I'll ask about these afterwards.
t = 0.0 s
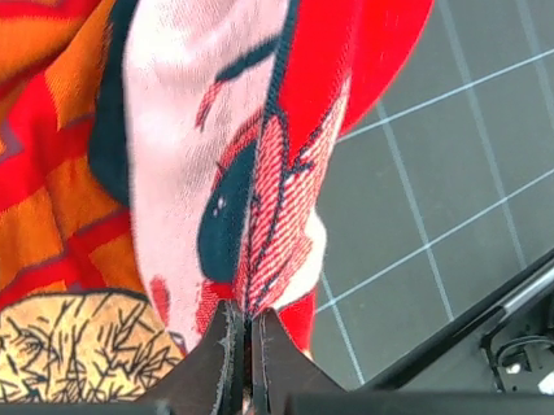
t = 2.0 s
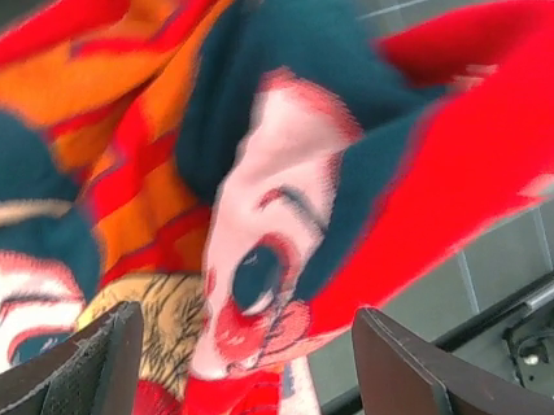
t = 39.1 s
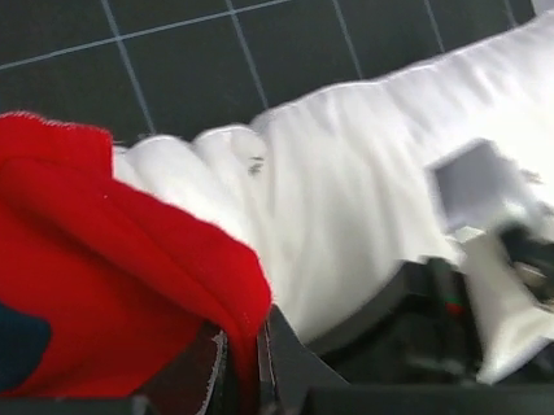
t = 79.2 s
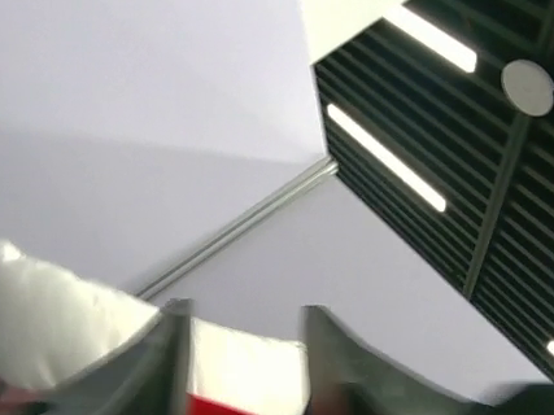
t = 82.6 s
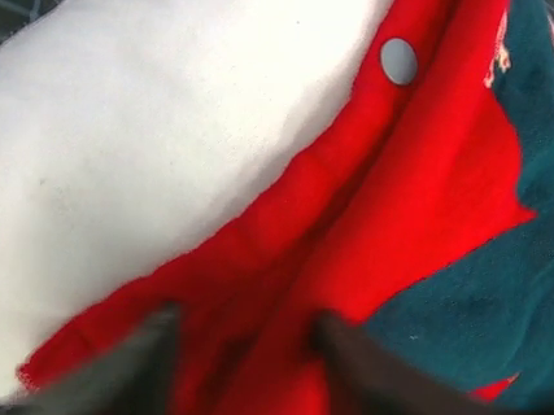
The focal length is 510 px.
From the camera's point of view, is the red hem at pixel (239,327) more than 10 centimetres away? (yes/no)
Yes
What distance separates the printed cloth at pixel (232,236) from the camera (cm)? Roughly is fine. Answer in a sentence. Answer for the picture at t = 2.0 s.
It's 24 centimetres away.
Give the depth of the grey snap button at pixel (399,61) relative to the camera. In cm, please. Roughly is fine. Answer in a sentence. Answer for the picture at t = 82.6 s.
It's about 16 centimetres away.
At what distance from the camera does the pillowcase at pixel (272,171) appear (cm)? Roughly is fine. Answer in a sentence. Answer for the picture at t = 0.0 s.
It's about 13 centimetres away.
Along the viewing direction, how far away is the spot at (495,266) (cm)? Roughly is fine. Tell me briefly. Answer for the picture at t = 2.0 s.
About 50 centimetres.
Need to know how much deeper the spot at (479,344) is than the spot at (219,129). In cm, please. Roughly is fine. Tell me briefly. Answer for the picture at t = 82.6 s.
Estimated 5 centimetres.
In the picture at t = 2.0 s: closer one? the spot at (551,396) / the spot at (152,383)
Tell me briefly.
The spot at (152,383), I think.
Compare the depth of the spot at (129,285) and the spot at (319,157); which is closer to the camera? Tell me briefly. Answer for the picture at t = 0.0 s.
Going with the spot at (319,157).
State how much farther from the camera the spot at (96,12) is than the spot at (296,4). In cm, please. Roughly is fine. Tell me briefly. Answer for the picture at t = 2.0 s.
Estimated 7 centimetres.
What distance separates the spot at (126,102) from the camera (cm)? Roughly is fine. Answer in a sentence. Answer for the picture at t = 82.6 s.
I'd say 14 centimetres.
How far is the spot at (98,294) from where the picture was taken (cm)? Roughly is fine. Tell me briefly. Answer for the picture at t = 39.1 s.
Around 15 centimetres.
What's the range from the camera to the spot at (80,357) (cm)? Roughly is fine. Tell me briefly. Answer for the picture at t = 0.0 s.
28 centimetres, roughly.
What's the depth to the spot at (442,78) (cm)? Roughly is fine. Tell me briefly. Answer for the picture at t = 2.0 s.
Roughly 23 centimetres.
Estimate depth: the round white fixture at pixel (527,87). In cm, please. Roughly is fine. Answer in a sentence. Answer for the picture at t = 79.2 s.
It's 180 centimetres away.
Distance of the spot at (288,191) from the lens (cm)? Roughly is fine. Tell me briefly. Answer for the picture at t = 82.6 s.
Around 15 centimetres.
